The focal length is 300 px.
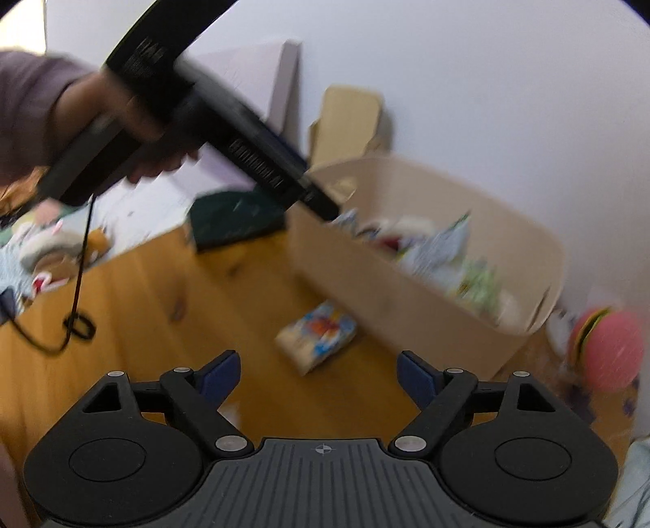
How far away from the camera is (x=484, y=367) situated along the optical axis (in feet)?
0.732

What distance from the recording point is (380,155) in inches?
15.74

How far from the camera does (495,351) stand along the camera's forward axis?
20.5cm

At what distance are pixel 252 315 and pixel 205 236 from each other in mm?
157

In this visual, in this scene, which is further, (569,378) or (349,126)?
(349,126)

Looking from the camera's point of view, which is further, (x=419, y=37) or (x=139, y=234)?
(x=139, y=234)

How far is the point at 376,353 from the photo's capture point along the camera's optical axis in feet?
0.984

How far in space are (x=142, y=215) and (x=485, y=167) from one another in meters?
1.153

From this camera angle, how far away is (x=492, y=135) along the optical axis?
0.335 metres

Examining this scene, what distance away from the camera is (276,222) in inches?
17.65

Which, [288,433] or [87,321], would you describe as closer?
[288,433]

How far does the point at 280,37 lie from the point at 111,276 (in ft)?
1.979

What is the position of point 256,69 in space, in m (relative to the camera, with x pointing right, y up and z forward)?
(-0.145, 0.479, 0.544)

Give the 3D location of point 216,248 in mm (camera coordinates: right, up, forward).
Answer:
(-152, 50, 418)

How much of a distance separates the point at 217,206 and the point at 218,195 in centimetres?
1.6

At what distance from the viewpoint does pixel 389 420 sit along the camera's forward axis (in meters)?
0.245

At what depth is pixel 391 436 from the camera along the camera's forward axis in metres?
0.234

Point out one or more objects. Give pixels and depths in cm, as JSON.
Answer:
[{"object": "colourful snack packet", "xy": [317, 331], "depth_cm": 29.1}]
